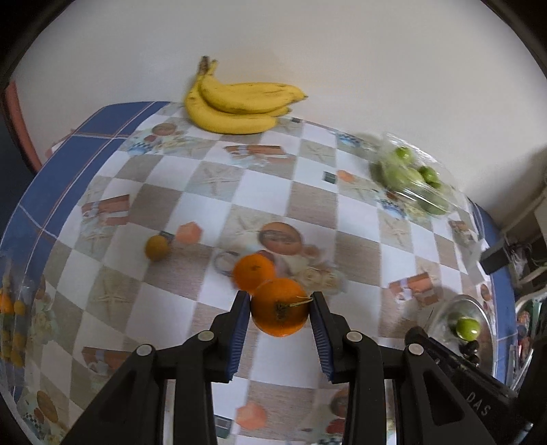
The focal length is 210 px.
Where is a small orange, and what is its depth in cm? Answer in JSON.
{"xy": [253, 269], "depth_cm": 18.3}
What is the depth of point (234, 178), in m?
0.27
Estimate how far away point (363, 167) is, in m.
0.34
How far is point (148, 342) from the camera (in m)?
0.16
